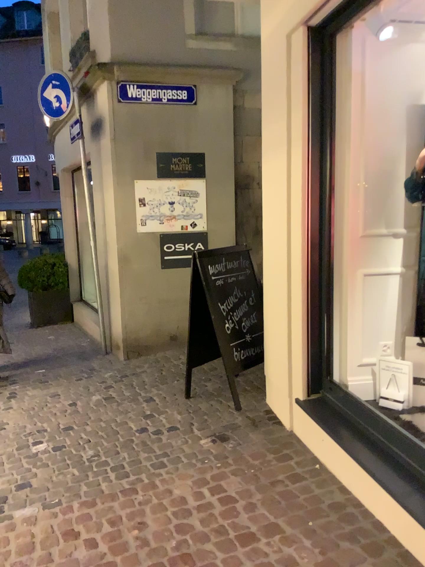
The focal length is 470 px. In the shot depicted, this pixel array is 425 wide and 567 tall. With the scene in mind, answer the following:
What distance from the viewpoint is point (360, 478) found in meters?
2.26

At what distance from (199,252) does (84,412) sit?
1.57 meters

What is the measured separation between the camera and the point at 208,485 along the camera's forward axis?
100 inches

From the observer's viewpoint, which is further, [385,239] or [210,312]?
[210,312]

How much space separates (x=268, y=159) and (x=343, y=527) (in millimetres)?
2067

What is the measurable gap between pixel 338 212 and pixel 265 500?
1.65 meters

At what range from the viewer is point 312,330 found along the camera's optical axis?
9.68ft

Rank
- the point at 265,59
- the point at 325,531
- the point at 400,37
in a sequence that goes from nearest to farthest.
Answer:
the point at 325,531 < the point at 400,37 < the point at 265,59

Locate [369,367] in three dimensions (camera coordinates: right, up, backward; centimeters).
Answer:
(97, -55, -286)

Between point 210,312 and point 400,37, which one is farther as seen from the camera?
point 210,312

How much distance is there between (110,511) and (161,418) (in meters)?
1.13

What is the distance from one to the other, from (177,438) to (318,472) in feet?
3.27

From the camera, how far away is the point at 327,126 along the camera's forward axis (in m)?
2.75

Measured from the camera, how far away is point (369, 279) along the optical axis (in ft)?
9.39

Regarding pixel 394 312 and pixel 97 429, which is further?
pixel 97 429

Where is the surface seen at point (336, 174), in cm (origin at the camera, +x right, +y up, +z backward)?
(74, 61, -278)

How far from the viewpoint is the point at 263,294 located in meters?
3.25

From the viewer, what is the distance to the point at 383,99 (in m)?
2.72

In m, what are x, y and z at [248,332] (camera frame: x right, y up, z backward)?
(0.30, -0.45, -3.81)

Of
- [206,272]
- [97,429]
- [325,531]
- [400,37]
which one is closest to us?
[325,531]

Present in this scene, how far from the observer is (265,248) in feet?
10.2

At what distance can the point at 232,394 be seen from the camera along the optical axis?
3.52 m

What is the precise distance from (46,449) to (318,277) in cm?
212
